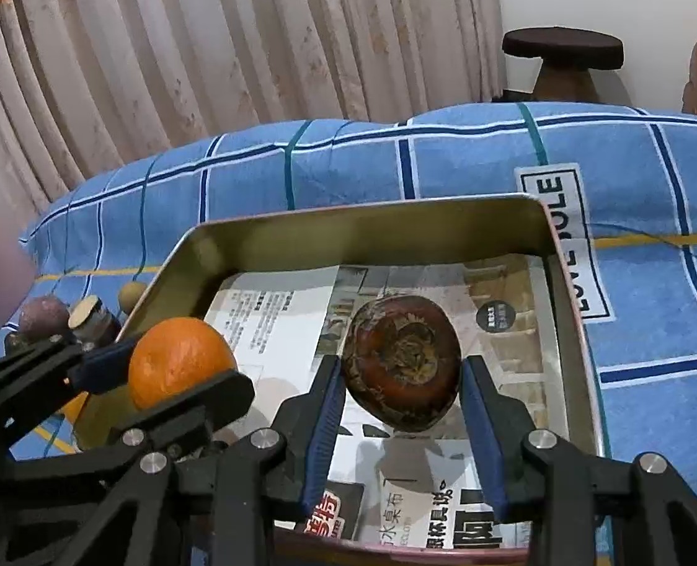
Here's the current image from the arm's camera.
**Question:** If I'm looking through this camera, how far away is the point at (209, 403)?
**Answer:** 11.6 centimetres.

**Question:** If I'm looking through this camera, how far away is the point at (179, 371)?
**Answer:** 12.4 centimetres.

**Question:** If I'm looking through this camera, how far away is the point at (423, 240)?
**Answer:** 19.6 centimetres.

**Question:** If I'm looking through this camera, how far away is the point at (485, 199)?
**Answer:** 16.7 centimetres.

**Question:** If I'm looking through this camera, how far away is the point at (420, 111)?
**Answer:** 166.0 centimetres.

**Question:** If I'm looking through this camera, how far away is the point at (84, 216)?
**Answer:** 33.5 centimetres.

